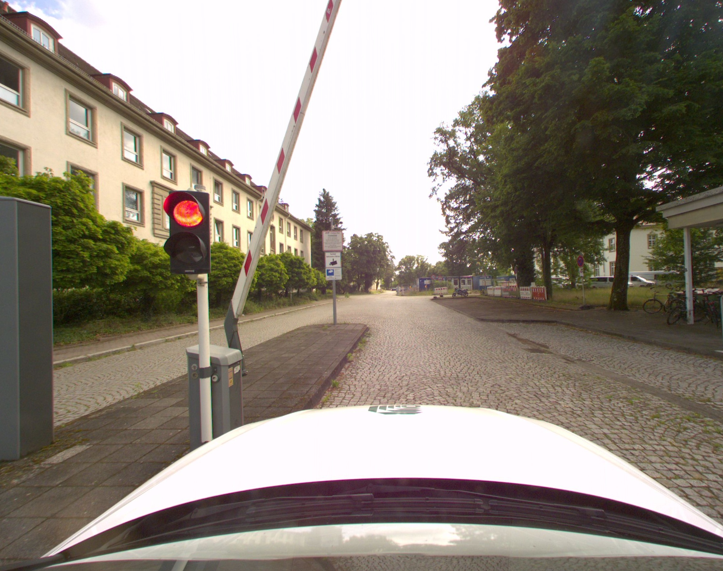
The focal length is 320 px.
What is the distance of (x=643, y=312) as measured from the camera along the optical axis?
12593 mm

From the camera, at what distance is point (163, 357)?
858cm

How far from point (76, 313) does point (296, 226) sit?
1429 inches

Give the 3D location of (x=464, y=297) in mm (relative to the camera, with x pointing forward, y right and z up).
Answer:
(38136, 12862, -1454)

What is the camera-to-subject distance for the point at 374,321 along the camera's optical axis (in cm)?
1429

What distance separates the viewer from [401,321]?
47.7 feet

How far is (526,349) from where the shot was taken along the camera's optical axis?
7.87 meters

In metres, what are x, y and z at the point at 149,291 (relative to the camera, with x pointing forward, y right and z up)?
(14.39, -8.85, -0.24)

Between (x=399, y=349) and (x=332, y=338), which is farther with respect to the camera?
(x=332, y=338)

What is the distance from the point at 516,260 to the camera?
114 feet

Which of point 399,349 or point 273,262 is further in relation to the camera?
point 273,262

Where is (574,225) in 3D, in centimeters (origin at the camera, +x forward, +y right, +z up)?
(1489, 1062, 296)

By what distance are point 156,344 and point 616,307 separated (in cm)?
1897

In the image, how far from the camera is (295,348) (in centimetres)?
773

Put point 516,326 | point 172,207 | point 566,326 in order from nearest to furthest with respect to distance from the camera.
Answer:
point 172,207 → point 566,326 → point 516,326

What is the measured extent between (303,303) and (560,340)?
27.9 meters

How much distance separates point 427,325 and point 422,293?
135 feet

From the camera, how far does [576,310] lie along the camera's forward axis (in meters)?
14.7

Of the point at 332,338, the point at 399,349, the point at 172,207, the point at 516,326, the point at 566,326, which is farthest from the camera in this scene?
the point at 516,326

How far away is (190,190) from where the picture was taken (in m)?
2.49

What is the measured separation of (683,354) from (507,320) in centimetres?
760

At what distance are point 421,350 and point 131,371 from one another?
632cm

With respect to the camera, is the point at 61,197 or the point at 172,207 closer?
the point at 172,207
